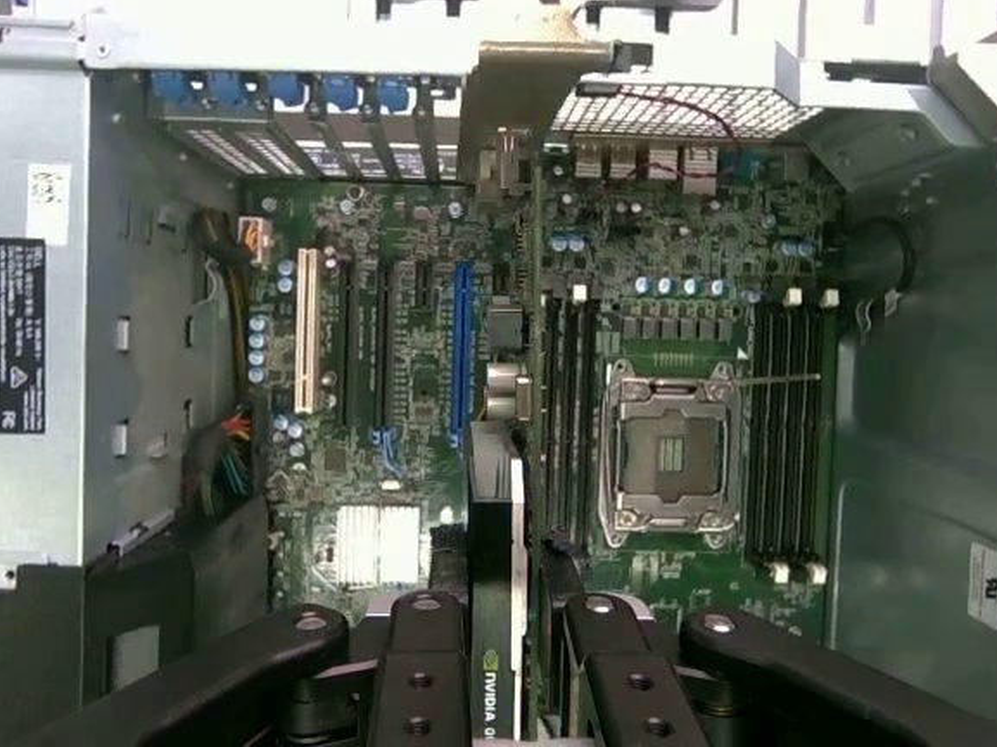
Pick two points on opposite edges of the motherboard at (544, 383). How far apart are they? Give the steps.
Physical span ≈ 31.7 cm
Edges: (249, 372), (831, 394)
Span in the image = √((831 - 249)² + (394 - 372)²) = 582 px
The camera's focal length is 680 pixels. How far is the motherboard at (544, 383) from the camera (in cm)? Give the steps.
Distance = focal length · physical span / span in the image = 680 · 31.7 / 582 = 37.0 cm
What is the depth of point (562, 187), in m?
0.365
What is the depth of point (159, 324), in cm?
28.1
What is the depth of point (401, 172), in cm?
34.9
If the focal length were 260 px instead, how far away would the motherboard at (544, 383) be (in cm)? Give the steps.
Distance = focal length · physical span / span in the image = 260 · 31.7 / 582 = 14.2 cm
